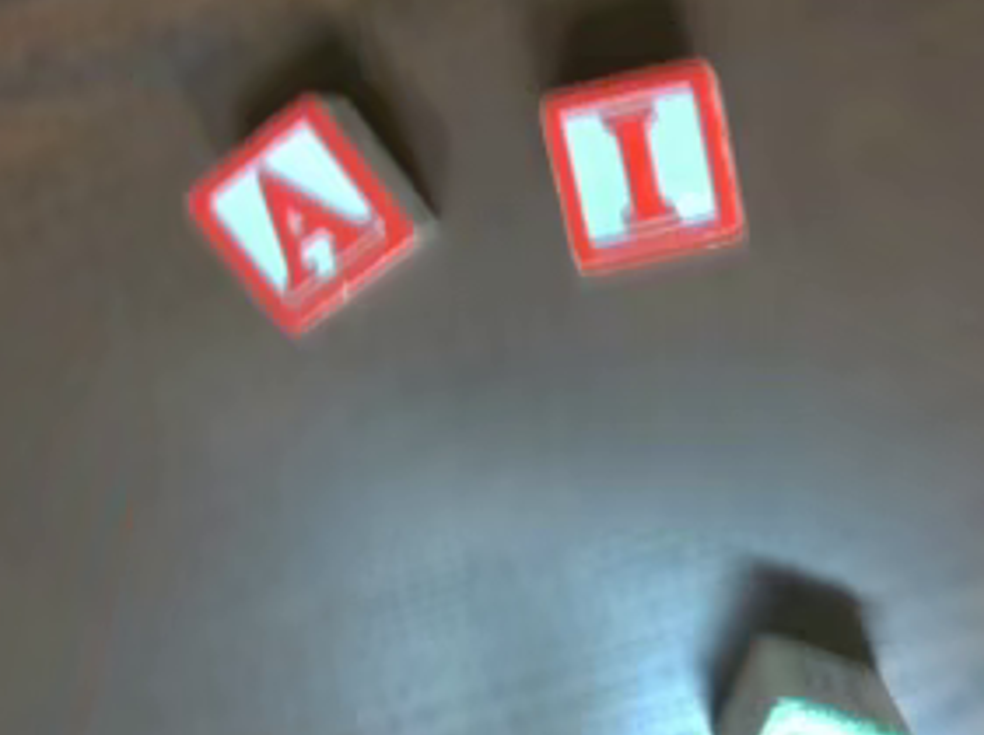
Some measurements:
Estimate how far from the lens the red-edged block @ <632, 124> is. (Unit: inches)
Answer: ~7.5 inches
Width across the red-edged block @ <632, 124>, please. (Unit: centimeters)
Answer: ~2.9 centimeters
